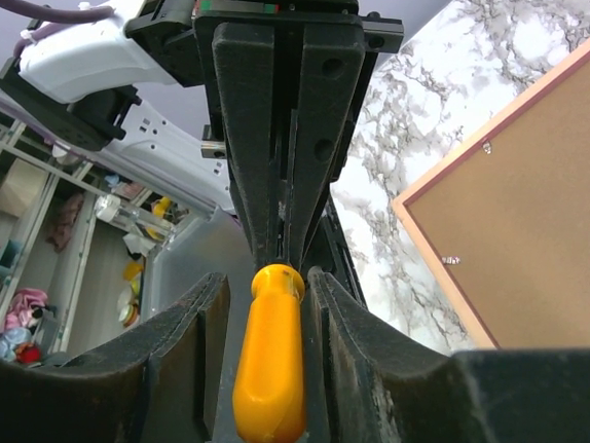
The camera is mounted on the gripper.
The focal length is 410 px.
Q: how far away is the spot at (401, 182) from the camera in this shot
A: 58.2 cm
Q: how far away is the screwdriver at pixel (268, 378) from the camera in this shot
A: 9.1 cm
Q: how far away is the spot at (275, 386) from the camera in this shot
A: 8.8 cm
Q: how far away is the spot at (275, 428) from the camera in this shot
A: 8.3 cm
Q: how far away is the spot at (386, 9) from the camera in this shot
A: 71.4 cm
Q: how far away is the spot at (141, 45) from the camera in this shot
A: 27.3 cm
